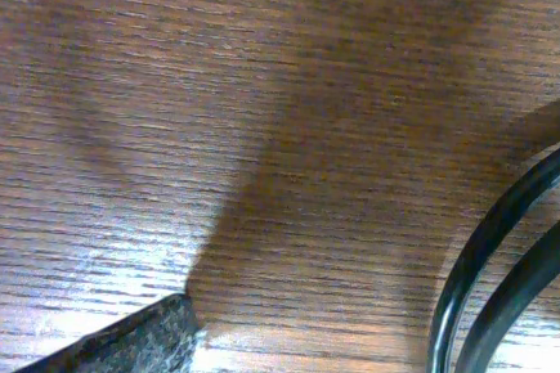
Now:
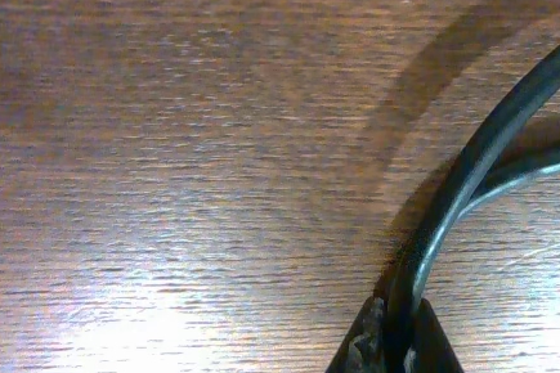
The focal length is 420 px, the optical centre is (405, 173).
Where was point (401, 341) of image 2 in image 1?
on the gripper
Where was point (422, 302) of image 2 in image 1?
on the gripper
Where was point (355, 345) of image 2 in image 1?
on the gripper
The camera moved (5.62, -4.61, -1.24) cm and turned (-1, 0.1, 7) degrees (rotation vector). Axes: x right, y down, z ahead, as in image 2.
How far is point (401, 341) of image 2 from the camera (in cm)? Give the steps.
Same point in image 1: it moves with the camera, so can't triangulate
Depth by eye ~ 8.3 cm
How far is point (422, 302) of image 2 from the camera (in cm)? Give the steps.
Same point in image 1: it moves with the camera, so can't triangulate
Depth by eye ~ 9.0 cm
